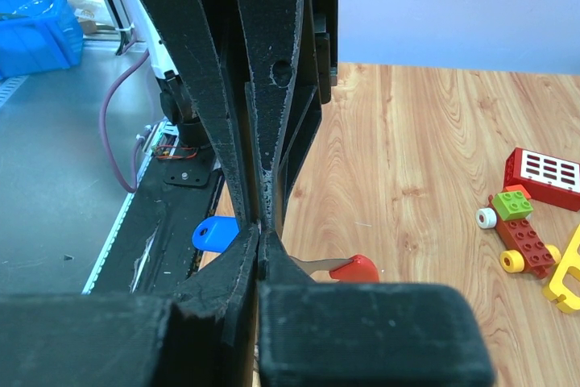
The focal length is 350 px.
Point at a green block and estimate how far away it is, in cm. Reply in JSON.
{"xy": [511, 205], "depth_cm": 43.5}
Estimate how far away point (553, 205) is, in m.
0.491
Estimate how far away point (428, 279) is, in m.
0.435
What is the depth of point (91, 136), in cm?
60.8
